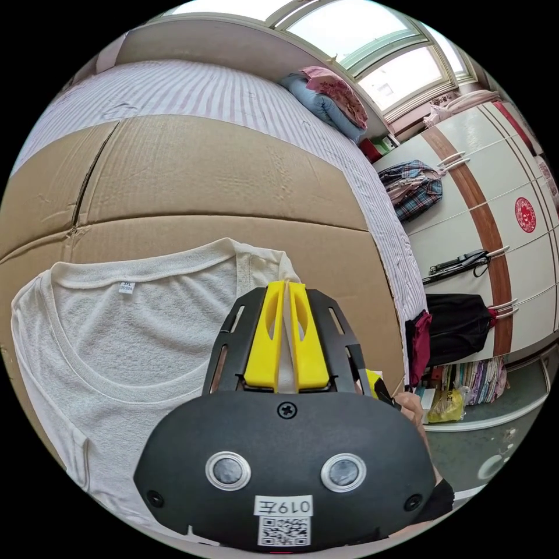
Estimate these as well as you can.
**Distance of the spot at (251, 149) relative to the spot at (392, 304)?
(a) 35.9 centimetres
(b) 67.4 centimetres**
(b)

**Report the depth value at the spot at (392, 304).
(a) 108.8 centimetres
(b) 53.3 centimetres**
(b)

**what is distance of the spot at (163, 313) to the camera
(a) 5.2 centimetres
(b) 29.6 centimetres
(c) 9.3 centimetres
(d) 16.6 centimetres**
(d)

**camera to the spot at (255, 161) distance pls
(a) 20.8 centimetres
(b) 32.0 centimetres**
(b)

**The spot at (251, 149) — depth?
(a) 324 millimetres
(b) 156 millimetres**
(a)

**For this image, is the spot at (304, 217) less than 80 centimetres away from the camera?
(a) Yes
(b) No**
(a)

